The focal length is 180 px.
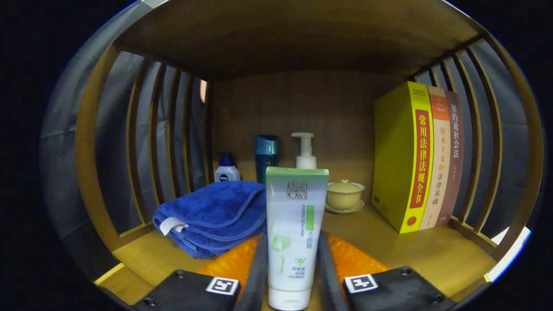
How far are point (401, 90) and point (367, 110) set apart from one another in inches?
5.97

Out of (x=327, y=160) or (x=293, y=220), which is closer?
(x=293, y=220)

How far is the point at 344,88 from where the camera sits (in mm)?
361

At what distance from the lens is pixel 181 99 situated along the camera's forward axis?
0.366m

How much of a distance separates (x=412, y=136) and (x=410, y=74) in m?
0.288

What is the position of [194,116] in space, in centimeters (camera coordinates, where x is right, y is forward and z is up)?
(-21.4, 41.4, 11.8)

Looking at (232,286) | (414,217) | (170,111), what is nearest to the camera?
(232,286)

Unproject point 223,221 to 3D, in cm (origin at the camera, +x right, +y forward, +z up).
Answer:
(-6.0, 17.7, -8.2)

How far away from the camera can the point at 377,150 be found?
338 mm

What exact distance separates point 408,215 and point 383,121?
0.706 ft

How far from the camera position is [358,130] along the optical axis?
371mm

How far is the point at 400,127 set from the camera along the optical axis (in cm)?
22.6

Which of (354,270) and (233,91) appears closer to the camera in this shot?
(354,270)

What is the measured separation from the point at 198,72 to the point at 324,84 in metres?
0.325

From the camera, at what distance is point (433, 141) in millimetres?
173

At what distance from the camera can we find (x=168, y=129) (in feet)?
1.091

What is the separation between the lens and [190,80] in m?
0.378
